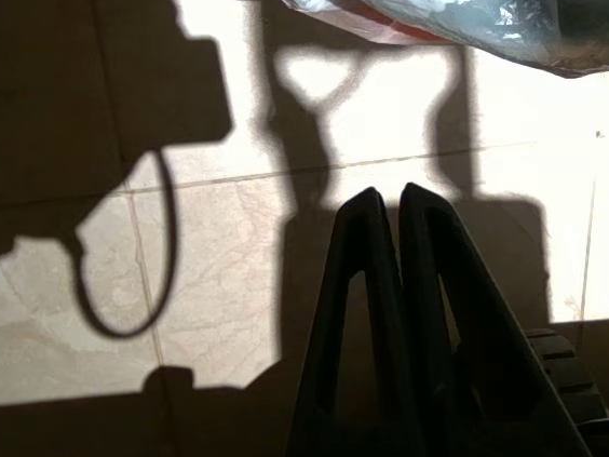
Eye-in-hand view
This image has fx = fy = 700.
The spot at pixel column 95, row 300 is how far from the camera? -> 44.2 cm.
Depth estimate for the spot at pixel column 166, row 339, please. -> 46.0 cm.
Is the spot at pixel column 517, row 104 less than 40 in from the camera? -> Yes.
